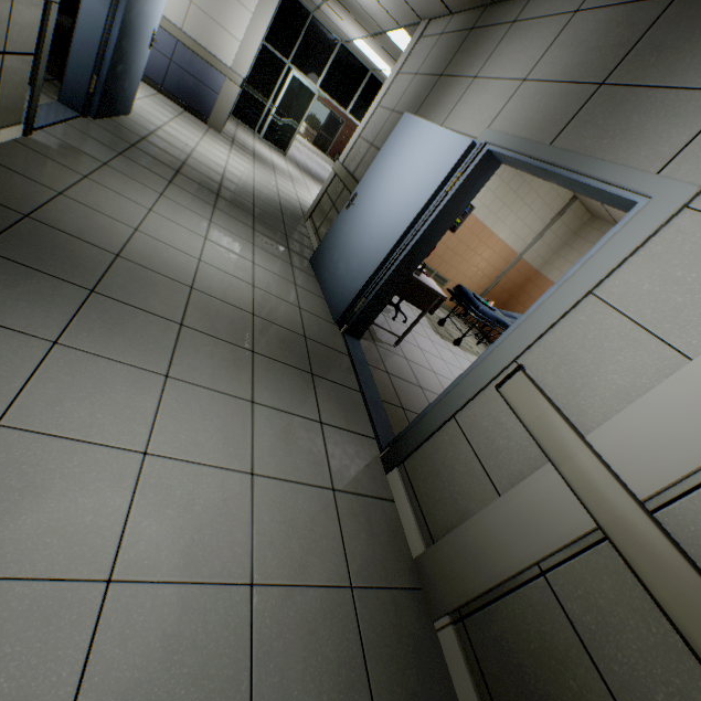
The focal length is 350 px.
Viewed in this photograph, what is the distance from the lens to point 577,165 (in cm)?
206

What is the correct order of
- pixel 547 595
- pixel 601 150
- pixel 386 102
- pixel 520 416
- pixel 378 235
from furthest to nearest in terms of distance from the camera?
pixel 386 102, pixel 378 235, pixel 601 150, pixel 520 416, pixel 547 595

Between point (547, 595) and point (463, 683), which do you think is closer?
point (547, 595)

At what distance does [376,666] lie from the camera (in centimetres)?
146

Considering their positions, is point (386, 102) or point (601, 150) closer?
point (601, 150)

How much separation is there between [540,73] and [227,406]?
10.7 feet

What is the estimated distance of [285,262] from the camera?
425cm

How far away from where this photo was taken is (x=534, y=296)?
7837 millimetres

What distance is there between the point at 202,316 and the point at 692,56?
310 centimetres

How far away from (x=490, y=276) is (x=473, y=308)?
264 centimetres

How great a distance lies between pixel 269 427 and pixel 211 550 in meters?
0.77

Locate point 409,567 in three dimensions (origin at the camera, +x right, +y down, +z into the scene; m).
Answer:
(0.32, 1.19, 1.94)

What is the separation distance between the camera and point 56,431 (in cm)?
139

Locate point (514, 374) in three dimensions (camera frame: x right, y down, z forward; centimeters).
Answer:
(87, 13, 187)

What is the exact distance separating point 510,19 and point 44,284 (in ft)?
14.3

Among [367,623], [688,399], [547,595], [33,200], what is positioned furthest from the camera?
[33,200]

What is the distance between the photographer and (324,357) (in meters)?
3.11

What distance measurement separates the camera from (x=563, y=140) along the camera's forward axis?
225 cm

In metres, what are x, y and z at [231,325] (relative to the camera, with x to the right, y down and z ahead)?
(-0.89, -0.19, 2.62)

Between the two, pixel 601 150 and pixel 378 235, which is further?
pixel 378 235

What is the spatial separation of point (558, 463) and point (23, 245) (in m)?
2.99

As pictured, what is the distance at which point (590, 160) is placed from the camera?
2006 mm

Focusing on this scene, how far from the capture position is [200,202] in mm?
4026
